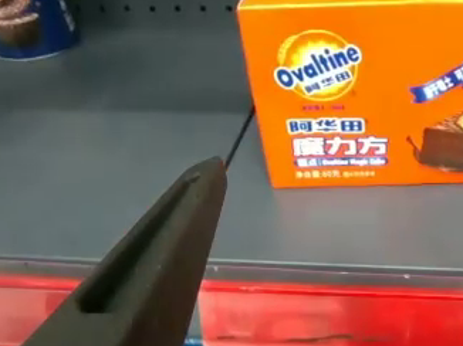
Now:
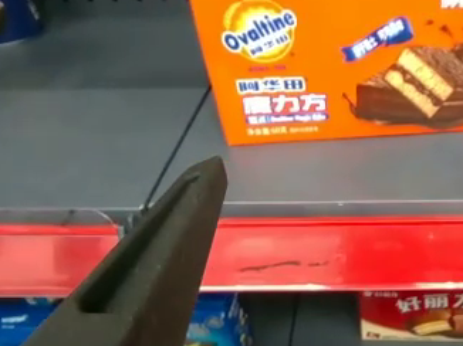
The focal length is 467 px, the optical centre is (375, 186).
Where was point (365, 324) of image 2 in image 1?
out of view
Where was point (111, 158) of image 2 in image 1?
[144, 198]
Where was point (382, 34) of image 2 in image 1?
[460, 74]
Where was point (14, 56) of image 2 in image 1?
[47, 71]
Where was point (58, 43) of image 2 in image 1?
[93, 57]
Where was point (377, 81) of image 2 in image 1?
[447, 125]
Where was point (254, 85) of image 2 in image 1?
[307, 126]
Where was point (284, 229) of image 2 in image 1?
[339, 298]
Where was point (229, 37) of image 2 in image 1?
[282, 73]
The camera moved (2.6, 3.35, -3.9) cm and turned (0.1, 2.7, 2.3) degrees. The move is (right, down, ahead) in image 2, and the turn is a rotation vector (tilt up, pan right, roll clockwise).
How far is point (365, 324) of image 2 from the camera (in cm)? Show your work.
Same point in image 1: out of view, so can't triangulate
Estimated depth ≈ 68.9 cm
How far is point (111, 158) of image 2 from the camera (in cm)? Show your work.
Same point in image 1: (144, 198)
Lens distortion: small
Corrected for the turn = (144, 198) rotated by (-0.1, -2.7, -2.3) degrees = (117, 209)
Parallax in y = 209 − 158 = 51 px
Pixels from centre = 209 − 186 = 23 px
Depth = (focal length × move down − pixels from centre × move ahead) / parallax = (467 × 3.35 − 23 × (-3.9)) / 51 = (1564.45 − (-89.7)) / 51 = 1654.15 / 51 = 32.4 cm
